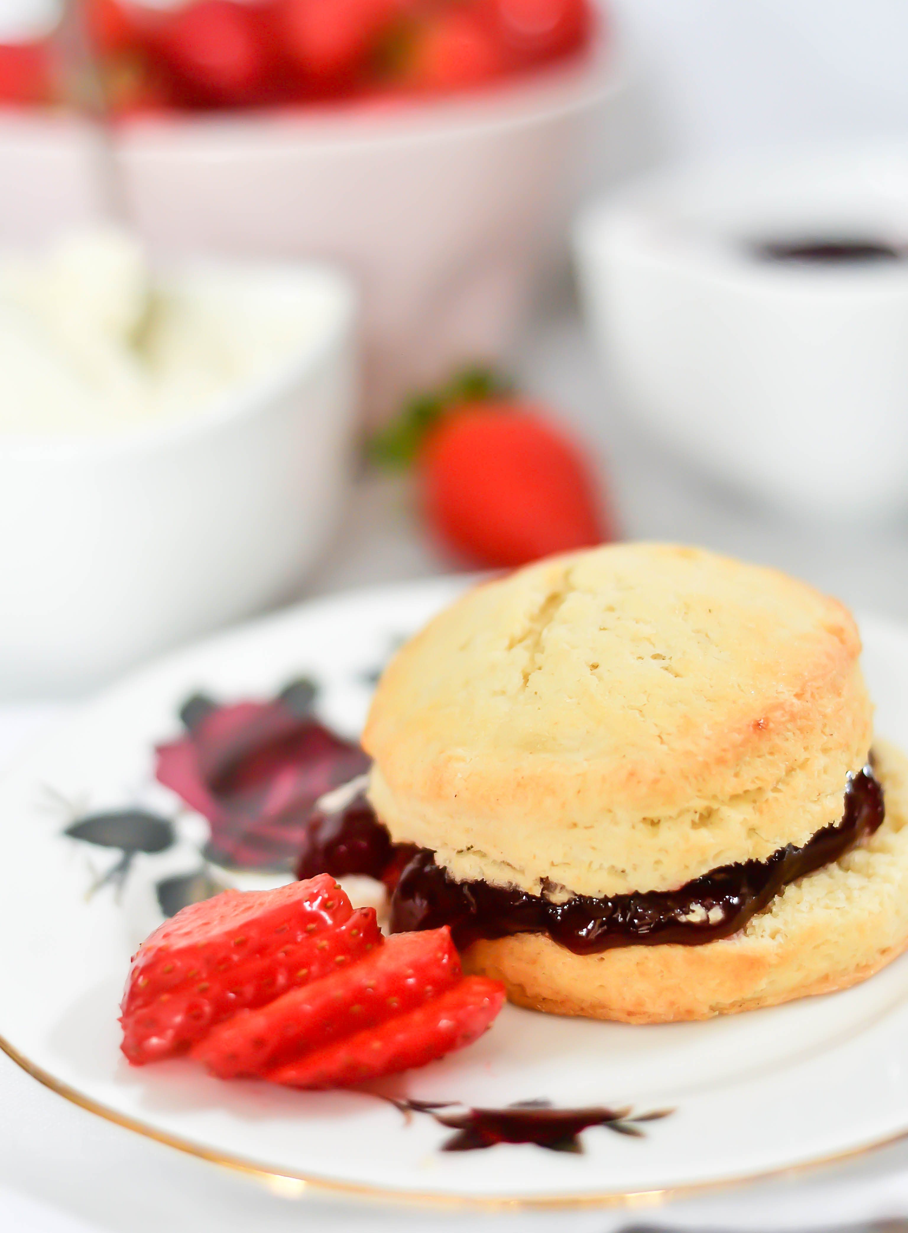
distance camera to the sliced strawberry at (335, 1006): 21cm.
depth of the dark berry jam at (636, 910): 22cm.
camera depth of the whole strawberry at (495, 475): 34cm.
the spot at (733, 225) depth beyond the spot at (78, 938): 14cm.
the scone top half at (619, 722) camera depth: 22cm.
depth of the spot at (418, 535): 37cm.
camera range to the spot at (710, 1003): 22cm.
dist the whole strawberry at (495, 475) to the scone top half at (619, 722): 13cm.
